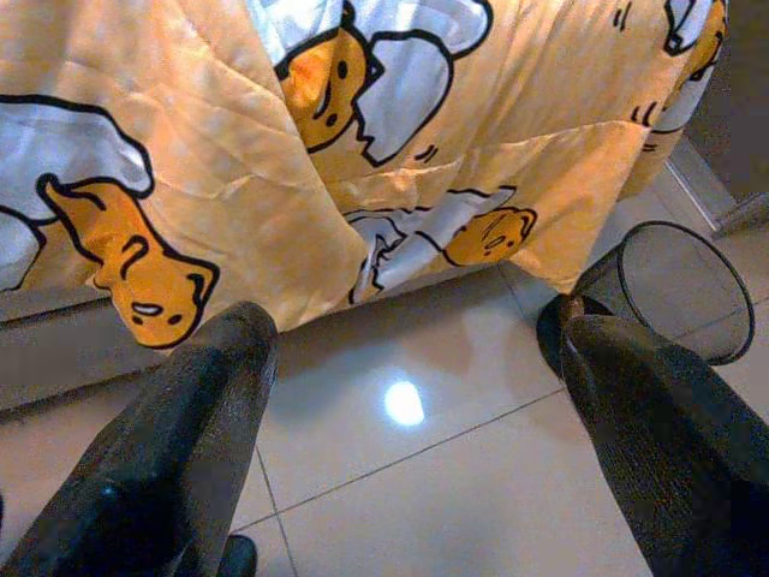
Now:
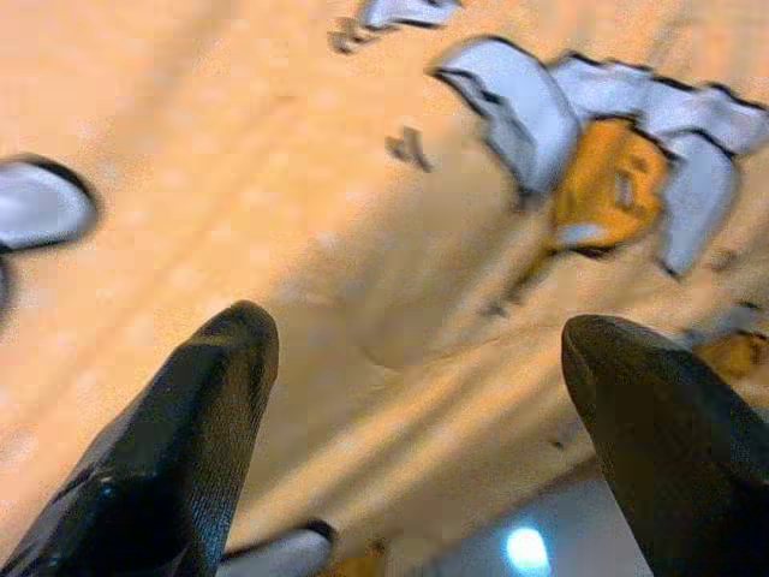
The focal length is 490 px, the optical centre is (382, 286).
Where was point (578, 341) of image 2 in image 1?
on the gripper
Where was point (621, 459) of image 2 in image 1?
on the gripper
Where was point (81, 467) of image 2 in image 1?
on the gripper
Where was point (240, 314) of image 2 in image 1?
on the gripper
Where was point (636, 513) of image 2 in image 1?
on the gripper
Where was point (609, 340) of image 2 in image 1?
on the gripper
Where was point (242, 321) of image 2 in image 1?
on the gripper
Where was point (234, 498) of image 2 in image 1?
on the gripper
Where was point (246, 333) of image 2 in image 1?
on the gripper
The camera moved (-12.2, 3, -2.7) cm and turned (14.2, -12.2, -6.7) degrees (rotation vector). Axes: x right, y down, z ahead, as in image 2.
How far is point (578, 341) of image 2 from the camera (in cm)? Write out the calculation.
Match in image 1: it moves with the camera, so can't triangulate
Depth by eye ≈ 9.7 cm
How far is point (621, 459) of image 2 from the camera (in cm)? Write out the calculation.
Match in image 1: it moves with the camera, so can't triangulate
Depth by eye ≈ 8.3 cm
